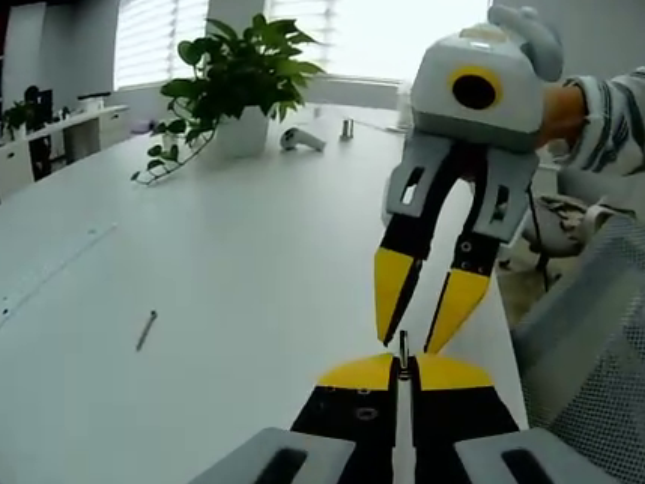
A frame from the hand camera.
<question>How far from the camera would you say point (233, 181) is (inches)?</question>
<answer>24.7 inches.</answer>
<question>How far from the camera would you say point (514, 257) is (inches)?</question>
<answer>59.0 inches.</answer>
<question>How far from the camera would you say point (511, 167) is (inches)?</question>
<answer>6.1 inches.</answer>
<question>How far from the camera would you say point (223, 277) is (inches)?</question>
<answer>14.1 inches.</answer>
